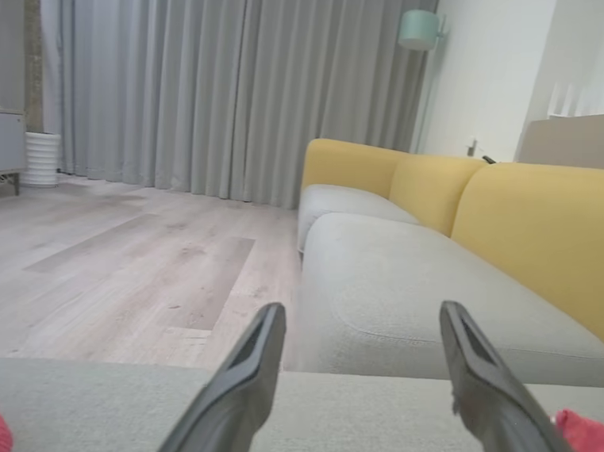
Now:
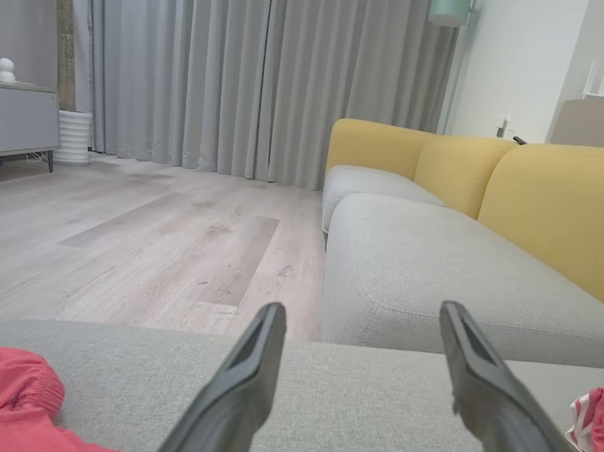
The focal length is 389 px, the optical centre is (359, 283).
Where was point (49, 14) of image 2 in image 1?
[17, 36]
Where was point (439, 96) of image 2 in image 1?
[411, 116]
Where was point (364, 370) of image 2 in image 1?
[334, 401]
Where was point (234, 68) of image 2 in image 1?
[207, 89]
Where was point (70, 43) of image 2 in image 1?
[38, 64]
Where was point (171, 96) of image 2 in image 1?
[144, 117]
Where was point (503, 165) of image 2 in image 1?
[474, 184]
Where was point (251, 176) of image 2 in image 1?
[226, 196]
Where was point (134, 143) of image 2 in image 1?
[105, 164]
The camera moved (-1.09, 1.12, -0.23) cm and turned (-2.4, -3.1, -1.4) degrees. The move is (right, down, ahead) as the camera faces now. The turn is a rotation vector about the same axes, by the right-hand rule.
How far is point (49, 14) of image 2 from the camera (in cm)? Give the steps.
Match in image 1: (17, 36)
Lens distortion: too large to triangulate
Estimated depth ≈ 242.1 cm
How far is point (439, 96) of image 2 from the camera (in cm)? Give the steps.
Match in image 1: (411, 116)
Lens distortion: small
Without the rotation = (411, 116) rotated by (2.4, 3.1, 1.4) degrees = (438, 96)
Parallax in x = 438 - 439 = -1 px, too small to triangulate
Estimated depth ≈ 339.8 cm
